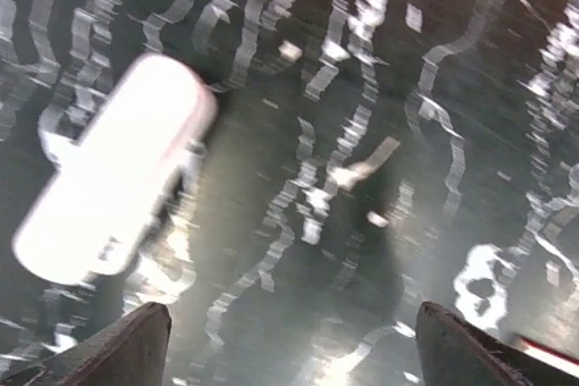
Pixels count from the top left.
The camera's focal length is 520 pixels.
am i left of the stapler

No.

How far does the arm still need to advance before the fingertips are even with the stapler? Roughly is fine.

80 millimetres.

